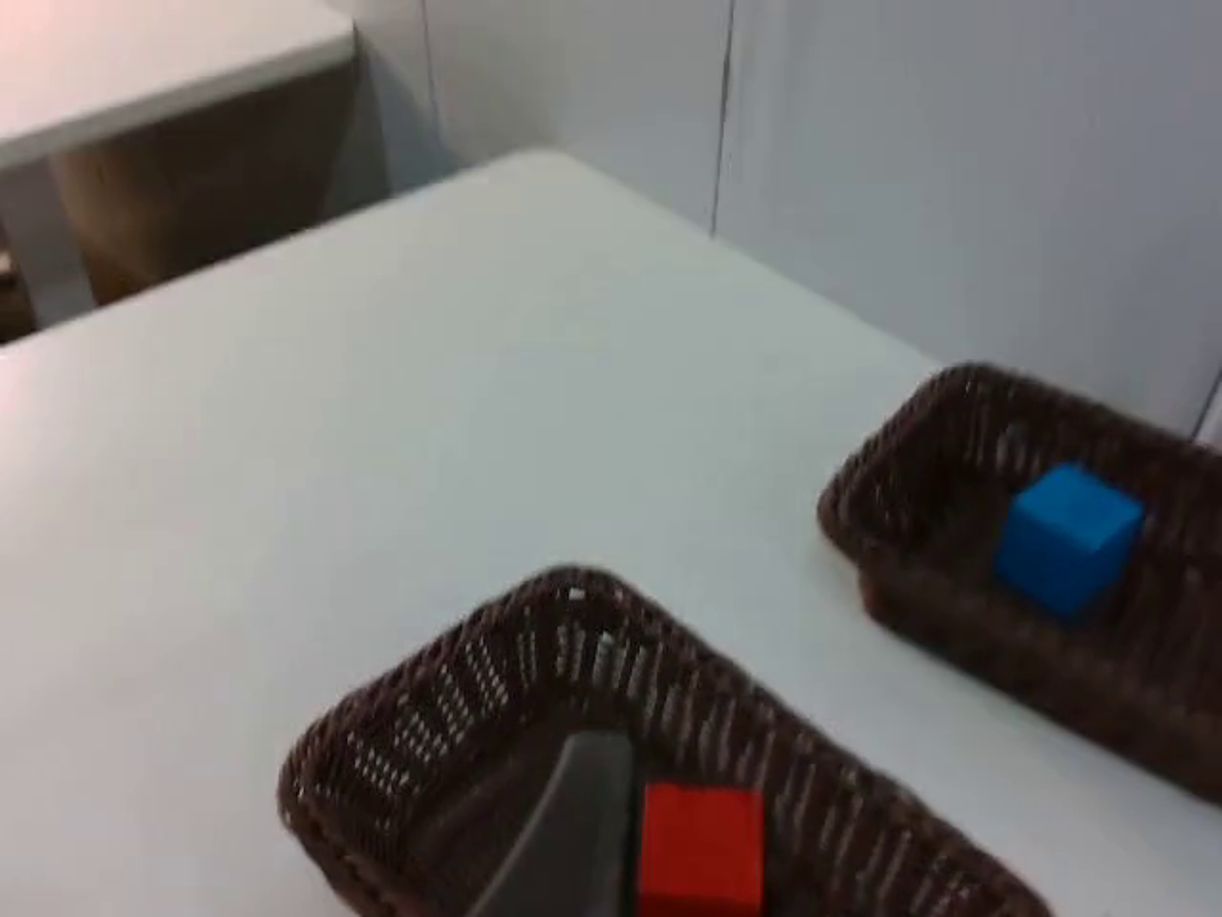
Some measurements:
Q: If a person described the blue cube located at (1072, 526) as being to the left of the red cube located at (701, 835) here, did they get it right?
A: no
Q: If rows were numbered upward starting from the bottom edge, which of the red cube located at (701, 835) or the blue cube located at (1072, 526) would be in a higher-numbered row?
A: the blue cube
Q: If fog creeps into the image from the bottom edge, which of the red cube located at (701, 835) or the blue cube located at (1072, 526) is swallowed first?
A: the red cube
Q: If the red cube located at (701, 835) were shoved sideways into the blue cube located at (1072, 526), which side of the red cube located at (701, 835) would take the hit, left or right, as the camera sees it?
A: right
